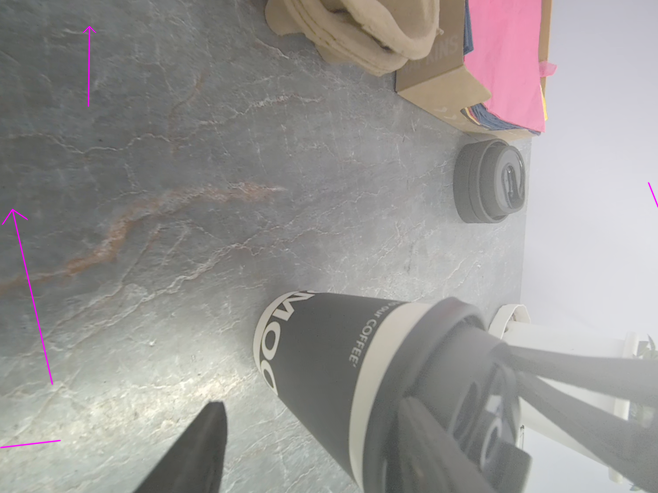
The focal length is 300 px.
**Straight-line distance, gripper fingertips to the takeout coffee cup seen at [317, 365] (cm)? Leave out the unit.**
4

